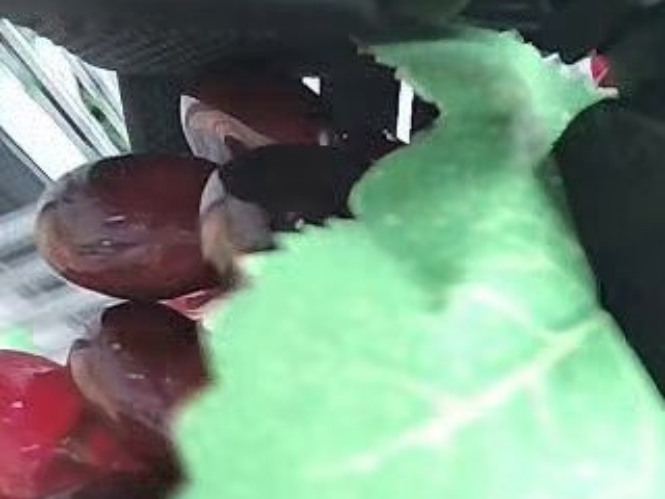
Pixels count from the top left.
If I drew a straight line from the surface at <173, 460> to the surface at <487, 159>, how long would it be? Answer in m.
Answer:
0.052m
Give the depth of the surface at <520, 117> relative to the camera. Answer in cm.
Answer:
6.5cm
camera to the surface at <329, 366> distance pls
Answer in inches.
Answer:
2.3in
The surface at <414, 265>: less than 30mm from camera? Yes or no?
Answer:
no
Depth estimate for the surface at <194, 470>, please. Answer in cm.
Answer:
5.7cm
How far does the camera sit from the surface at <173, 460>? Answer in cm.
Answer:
7.7cm
